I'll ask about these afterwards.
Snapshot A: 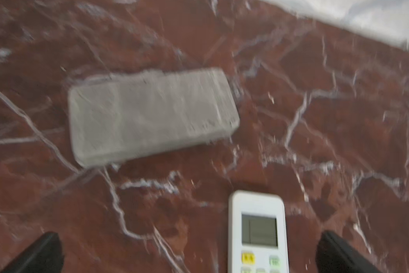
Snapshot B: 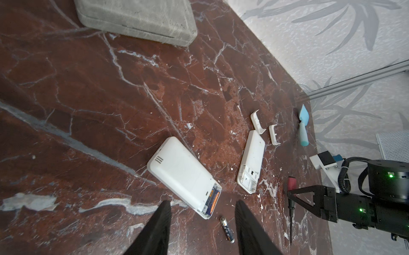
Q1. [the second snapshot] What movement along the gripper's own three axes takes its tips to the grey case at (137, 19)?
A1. 3.2 inches left, then 4.8 inches up, then 6.3 inches forward.

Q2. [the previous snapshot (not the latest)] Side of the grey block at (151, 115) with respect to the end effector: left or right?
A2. Left.

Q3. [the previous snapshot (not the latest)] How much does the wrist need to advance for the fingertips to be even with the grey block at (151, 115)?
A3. 6.2 inches.

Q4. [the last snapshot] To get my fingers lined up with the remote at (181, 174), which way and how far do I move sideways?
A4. 1.2 inches left.

